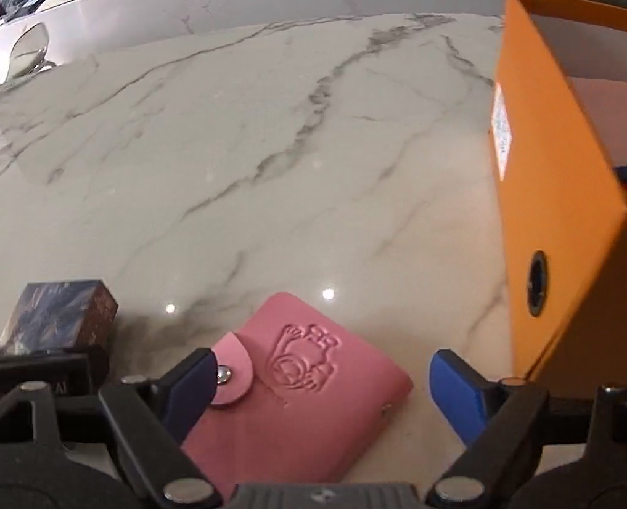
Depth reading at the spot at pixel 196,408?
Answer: Approx. 0.116 m
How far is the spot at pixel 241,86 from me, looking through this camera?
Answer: Approx. 0.395 m
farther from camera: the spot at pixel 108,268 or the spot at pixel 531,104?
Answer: The spot at pixel 108,268
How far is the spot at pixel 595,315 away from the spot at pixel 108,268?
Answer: Approx. 0.251 m
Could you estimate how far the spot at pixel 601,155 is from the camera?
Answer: Approx. 0.110 m
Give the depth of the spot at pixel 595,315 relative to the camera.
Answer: Approx. 0.126 m
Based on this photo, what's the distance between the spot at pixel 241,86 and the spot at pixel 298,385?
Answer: Approx. 0.303 m
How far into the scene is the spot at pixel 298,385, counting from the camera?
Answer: Approx. 0.178 m
